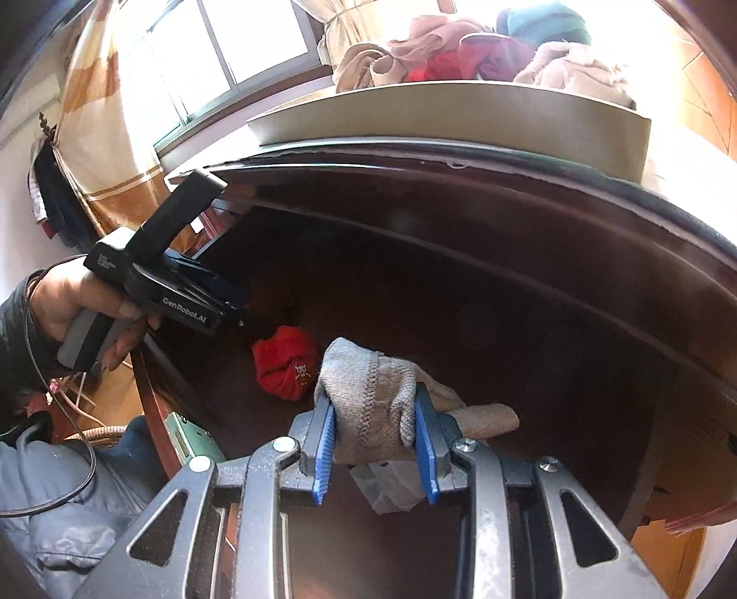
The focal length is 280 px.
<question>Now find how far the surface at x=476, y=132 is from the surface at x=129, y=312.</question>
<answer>about 26.0 cm</answer>
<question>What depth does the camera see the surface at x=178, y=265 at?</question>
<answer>about 22.2 cm</answer>
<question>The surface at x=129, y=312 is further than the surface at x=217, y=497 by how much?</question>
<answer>about 10.8 cm</answer>
